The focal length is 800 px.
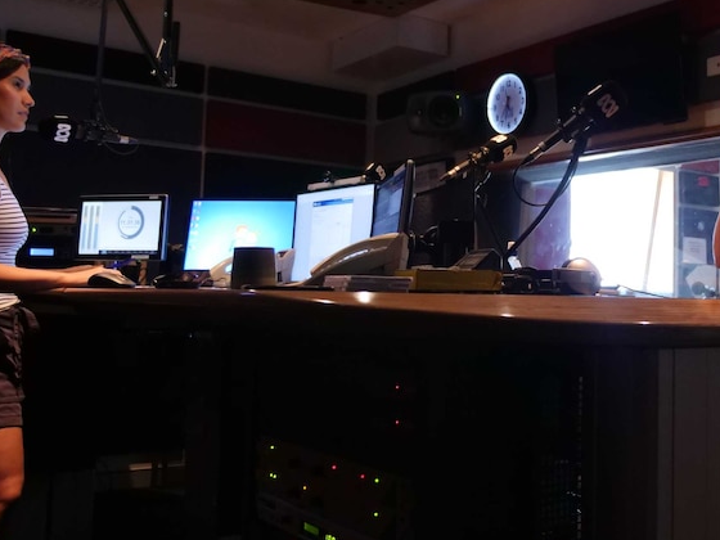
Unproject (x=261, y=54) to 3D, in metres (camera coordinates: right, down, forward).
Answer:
(-0.60, -1.33, 4.93)

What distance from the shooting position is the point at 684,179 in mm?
3779

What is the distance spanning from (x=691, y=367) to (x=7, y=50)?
1762mm

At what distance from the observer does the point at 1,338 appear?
1.76 metres

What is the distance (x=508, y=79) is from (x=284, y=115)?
5.18 feet

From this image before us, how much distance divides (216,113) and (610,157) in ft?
7.64

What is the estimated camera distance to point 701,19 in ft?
10.3

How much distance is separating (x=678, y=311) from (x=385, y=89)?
4572 millimetres

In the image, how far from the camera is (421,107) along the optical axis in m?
4.26

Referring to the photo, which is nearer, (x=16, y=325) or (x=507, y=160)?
(x=16, y=325)

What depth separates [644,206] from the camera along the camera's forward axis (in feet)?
12.6

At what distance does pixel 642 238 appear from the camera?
3842 millimetres

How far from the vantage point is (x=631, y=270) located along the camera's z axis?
383cm

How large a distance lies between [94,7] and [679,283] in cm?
332

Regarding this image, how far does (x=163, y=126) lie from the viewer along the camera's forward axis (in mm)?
4579

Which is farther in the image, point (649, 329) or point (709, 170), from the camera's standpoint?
point (709, 170)

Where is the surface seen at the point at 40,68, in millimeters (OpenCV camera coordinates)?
(-1655, -1046, 4225)

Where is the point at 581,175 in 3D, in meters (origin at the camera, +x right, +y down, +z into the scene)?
(1.15, -0.49, 4.05)

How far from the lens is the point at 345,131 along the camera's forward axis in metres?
5.18

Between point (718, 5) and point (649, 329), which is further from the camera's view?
point (718, 5)

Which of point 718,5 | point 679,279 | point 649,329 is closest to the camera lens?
point 649,329

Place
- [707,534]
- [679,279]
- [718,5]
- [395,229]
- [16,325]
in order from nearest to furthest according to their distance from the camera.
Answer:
[707,534]
[16,325]
[395,229]
[718,5]
[679,279]

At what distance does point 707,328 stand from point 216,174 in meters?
4.28
